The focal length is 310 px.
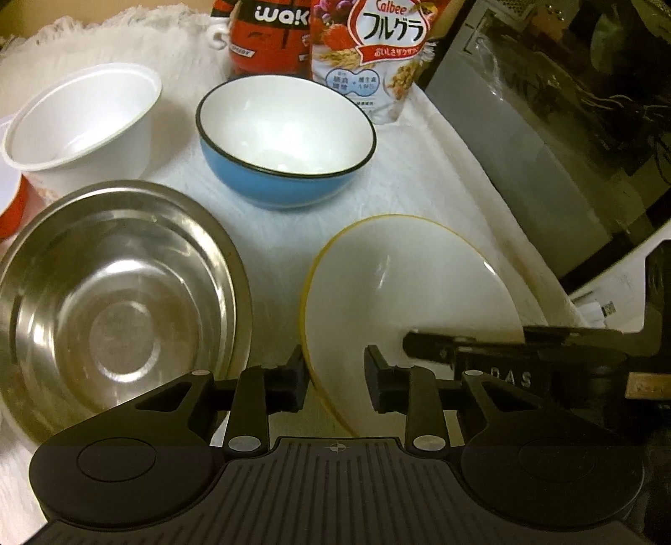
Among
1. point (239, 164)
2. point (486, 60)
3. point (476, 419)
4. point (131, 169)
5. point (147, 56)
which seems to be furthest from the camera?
point (486, 60)

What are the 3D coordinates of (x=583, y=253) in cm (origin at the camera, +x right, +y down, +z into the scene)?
(24.0, -2.1, 23.2)

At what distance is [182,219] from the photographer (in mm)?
169

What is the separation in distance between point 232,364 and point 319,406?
0.241 ft

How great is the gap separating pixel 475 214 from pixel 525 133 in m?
0.116

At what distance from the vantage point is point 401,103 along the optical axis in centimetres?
36.2

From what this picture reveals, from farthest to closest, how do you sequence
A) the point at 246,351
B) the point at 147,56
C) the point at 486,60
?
the point at 486,60 → the point at 147,56 → the point at 246,351

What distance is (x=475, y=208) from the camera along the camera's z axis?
338mm

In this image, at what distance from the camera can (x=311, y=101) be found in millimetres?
260

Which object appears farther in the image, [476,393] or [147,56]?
[147,56]

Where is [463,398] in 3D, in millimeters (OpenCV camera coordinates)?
(39, 37, 84)

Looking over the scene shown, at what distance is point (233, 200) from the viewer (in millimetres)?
252

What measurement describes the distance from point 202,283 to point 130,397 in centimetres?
8.9

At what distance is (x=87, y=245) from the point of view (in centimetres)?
16.3

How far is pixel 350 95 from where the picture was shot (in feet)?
1.030

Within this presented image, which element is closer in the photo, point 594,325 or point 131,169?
point 131,169

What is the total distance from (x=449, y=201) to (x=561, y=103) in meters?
0.182

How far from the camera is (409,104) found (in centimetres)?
40.9

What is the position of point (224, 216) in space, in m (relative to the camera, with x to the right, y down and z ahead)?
(-0.091, -0.049, 0.242)

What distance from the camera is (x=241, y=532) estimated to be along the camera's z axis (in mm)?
35

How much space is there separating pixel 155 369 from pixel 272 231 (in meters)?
0.139

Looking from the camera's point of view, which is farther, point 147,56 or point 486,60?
point 486,60

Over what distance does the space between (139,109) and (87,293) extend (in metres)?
0.172
